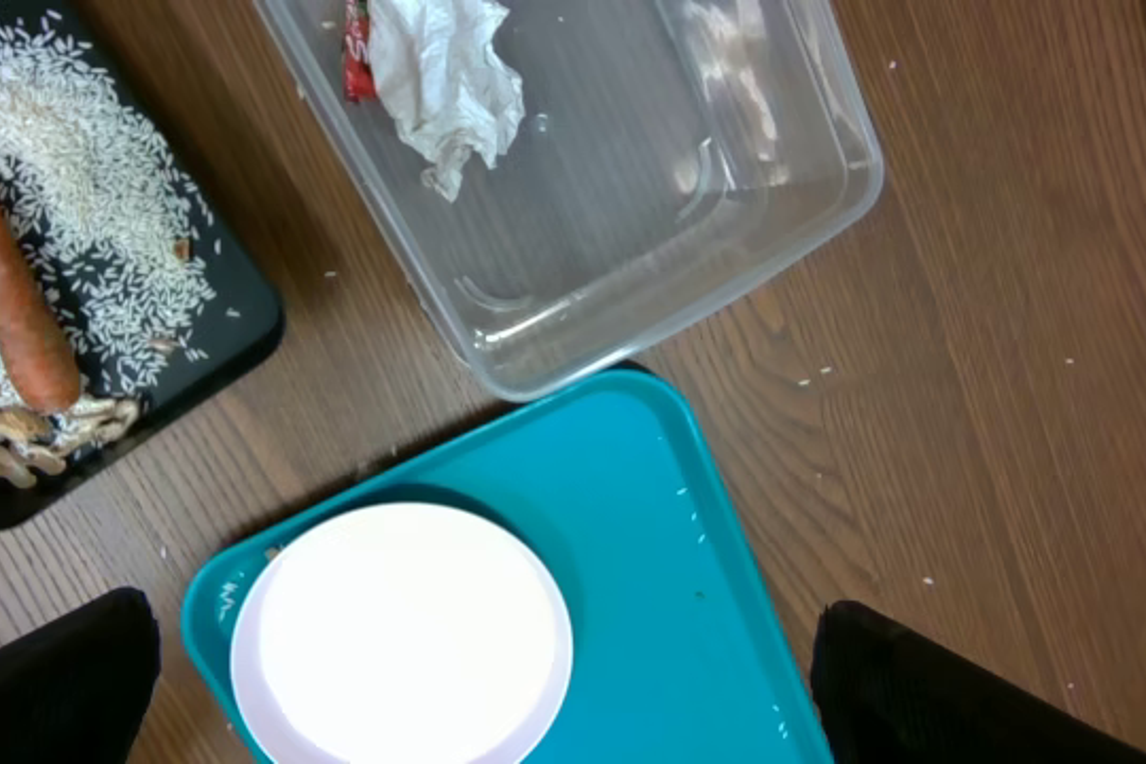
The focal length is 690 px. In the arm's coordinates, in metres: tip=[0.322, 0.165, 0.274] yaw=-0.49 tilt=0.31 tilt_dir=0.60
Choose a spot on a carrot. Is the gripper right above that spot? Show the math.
Carrot: at (30, 338)
Spot straight below the gripper: (410, 355)
Error right in the picture: about -0.173 m
Error up in the picture: about 0.013 m
Picture right, in the arm's axes = (cos(yaw), sin(yaw)) = (cos(-0.49), sin(-0.49)) = (0.882, -0.471)
Picture up, in the arm's axes = (-sin(yaw), cos(yaw)) = (0.471, 0.882)
Move = error right * picture right + error up * picture up = -0.173 * (0.882, -0.471) + 0.013 * (0.471, 0.882) = (-0.146, 0.093) m
Target = tip + move = (0.322, 0.165) + (-0.146, 0.093) = (0.176, 0.258) m
Length of the move = sqrt((-0.146)^2 + 0.093^2) = 0.173 m
Lined up (within 0.02 m)? 0.173 >= 0.02, so no
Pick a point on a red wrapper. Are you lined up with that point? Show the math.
Red wrapper: at (361, 88)
Spot straight below the gripper: (410, 355)
Error right in the picture: about -0.023 m
Error up in the picture: about 0.128 m
Picture right, in the arm's axes = (cos(yaw), sin(yaw)) = (cos(-0.49), sin(-0.49)) = (0.882, -0.471)
Picture up, in the arm's axes = (-sin(yaw), cos(yaw)) = (0.471, 0.882)
Move = error right * picture right + error up * picture up = -0.023 * (0.882, -0.471) + 0.128 * (0.471, 0.882) = (0.040, 0.124) m
Target = tip + move = (0.322, 0.165) + (0.040, 0.124) = (0.362, 0.289) m
Length of the move = sqrt(0.040^2 + 0.124^2) = 0.130 m
Lined up (within 0.02 m)? 0.130 >= 0.02, so no
